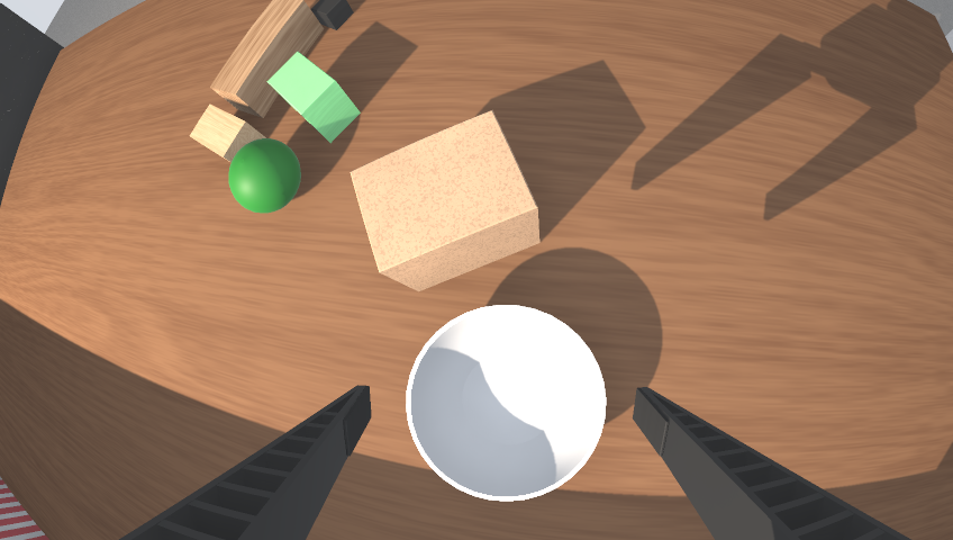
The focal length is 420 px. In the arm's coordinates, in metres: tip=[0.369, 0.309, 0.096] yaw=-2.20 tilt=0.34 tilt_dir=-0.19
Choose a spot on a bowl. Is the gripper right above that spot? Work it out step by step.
Bowl: pixel (506, 403)
Where the gripper would land: (520, 383)
Offset right in the image ≈ -0.009 m
Offset up in the image ≈ -0.013 m
Image right, in the arm's axes = (cos(yaw), sin(yaw)) = (cos(-2.20), sin(-2.20)) = (-0.589, -0.808)
Image up, in the arm's axes = (-sin(yaw), cos(yaw)) = (0.808, -0.589)
Move = offset right × image right + offset up × image up = -0.009 × (-0.589, -0.808) + (-0.013) × (0.808, -0.589) = (-0.005, 0.015) m
Goal = tip + move = (0.369, 0.309) + (-0.005, 0.015) = (0.364, 0.324) m
Distance to move = √((-0.005)² + 0.015²) = 0.016 m
Lined up (within 0.02 m)? 0.016 < 0.02, so yes
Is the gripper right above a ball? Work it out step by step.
Ball: pixel (264, 176)
Where the gripper would land: (520, 383)
Offset right in the image ≈ -0.182 m
Offset up in the image ≈ 0.141 m
Image right, in the arm's axes = (cos(yaw), sin(yaw)) = (cos(-2.20), sin(-2.20)) = (-0.589, -0.808)
Image up, in the arm's axes = (-sin(yaw), cos(yaw)) = (0.808, -0.589)
Move = offset right × image right + offset up × image up = -0.182 × (-0.589, -0.808) + 0.141 × (0.808, -0.589) = (0.221, 0.064) m
Goal = tip + move = (0.369, 0.309) + (0.221, 0.064) = (0.590, 0.373) m
Distance to move = √(0.221² + 0.064²) = 0.230 m
Lined up (within 0.02 m)? 0.230 ≥ 0.02, so no
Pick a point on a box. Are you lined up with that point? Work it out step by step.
Box: pixel (446, 204)
Where the gripper would land: (520, 383)
Offset right in the image ≈ -0.035 m
Offset up in the image ≈ 0.099 m
Image right, in the arm's axes = (cos(yaw), sin(yaw)) = (cos(-2.20), sin(-2.20)) = (-0.589, -0.808)
Image up, in the arm's axes = (-sin(yaw), cos(yaw)) = (0.808, -0.589)
Move = offset right × image right + offset up × image up = -0.035 × (-0.589, -0.808) + 0.099 × (0.808, -0.589) = (0.101, -0.030) m
Goal = tip + move = (0.369, 0.309) + (0.101, -0.030) = (0.470, 0.279) m
Distance to move = √(0.101² + (-0.030)²) = 0.105 m
Lined up (within 0.02 m)? 0.105 ≥ 0.02, so no
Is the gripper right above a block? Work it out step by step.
Block: pixel (315, 96)
Where the gripper would land: (520, 383)
Offset right in the image ≈ -0.148 m
Offset up in the image ≈ 0.204 m
Image right, in the arm's axes = (cos(yaw), sin(yaw)) = (cos(-2.20), sin(-2.20)) = (-0.589, -0.808)
Image up, in the arm's axes = (-sin(yaw), cos(yaw)) = (0.808, -0.589)
Move = offset right × image right + offset up × image up = -0.148 × (-0.589, -0.808) + 0.204 × (0.808, -0.589) = (0.252, -0.001) m
Goal = tip + move = (0.369, 0.309) + (0.252, -0.001) = (0.621, 0.308) m
Distance to move = √(0.252² + (-0.001)²) = 0.252 m
Lined up (within 0.02 m)? 0.252 ≥ 0.02, so no
